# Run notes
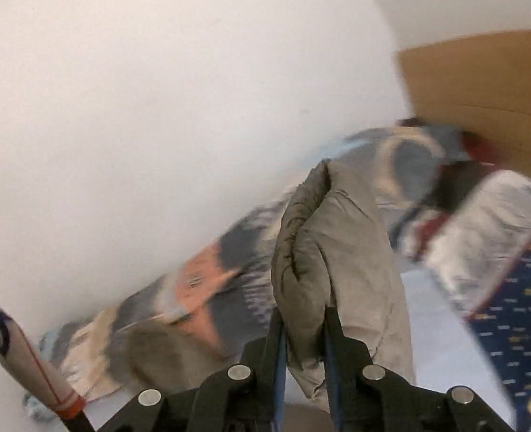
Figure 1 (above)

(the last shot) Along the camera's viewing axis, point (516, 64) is 39.1cm out.
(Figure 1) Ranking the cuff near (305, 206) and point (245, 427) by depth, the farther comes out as the cuff near (305, 206).
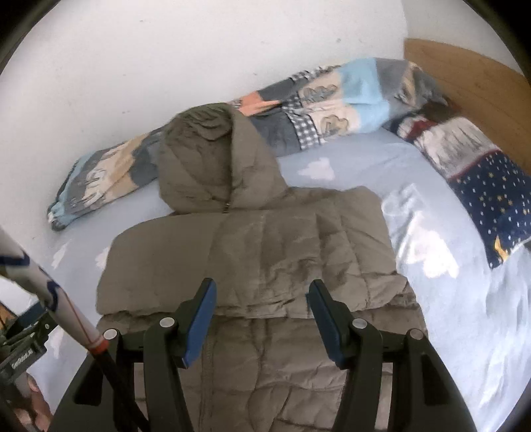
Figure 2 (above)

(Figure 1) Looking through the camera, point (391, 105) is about 97.6cm away.
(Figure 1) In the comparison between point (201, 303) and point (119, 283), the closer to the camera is point (201, 303).
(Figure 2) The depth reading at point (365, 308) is 20.9cm.
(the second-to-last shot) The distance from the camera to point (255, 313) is 63.7cm.
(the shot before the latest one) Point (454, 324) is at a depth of 41.6cm.
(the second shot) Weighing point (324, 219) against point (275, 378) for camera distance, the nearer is point (275, 378).
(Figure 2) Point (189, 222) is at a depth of 32.0cm.
